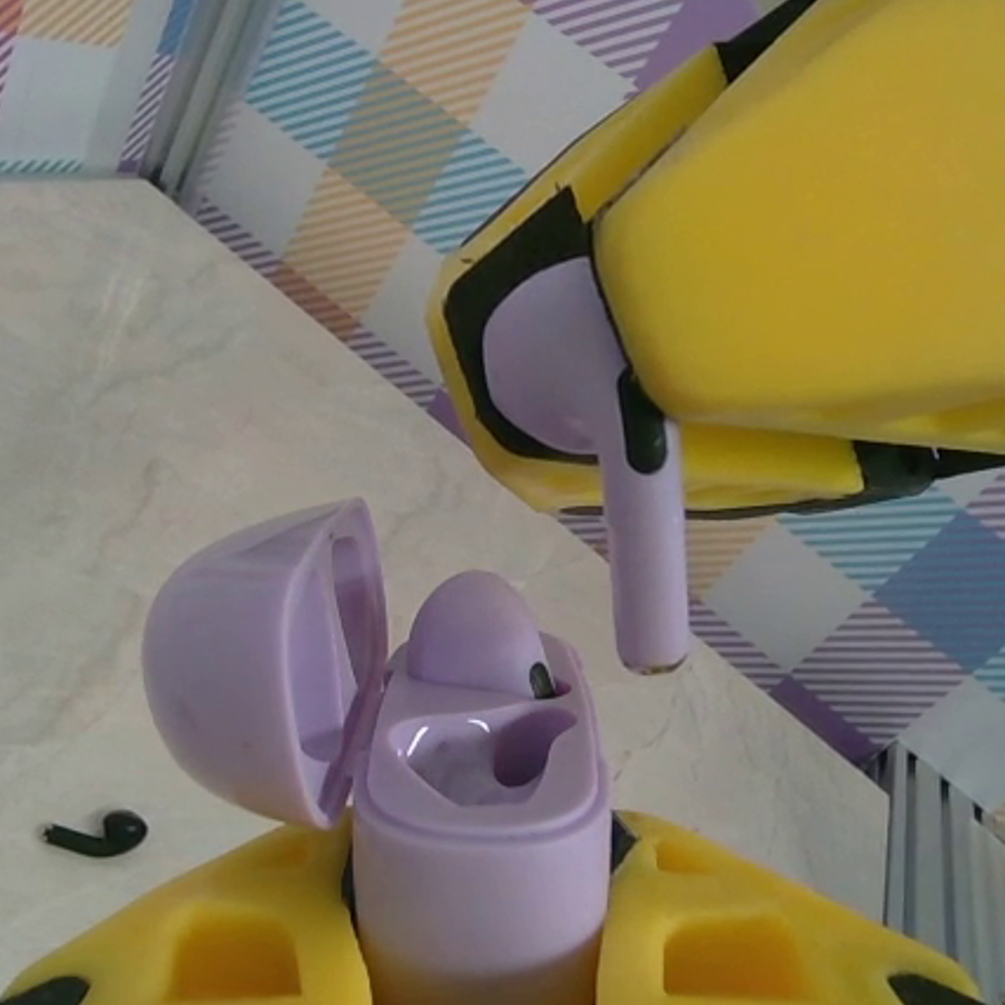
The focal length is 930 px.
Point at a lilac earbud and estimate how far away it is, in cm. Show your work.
Pixel: (563, 384)
Edge pixels: (521, 287), (686, 618)
Span in the image = √((686 - 521)² + (618 - 287)²) = 370 px
True span ≈ 2.9 cm
Depth = focal length · true span / span in the image = 930 · 2.9 / 370 = 7.3 cm
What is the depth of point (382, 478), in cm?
57.9
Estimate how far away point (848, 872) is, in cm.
53.3
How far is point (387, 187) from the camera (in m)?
0.716
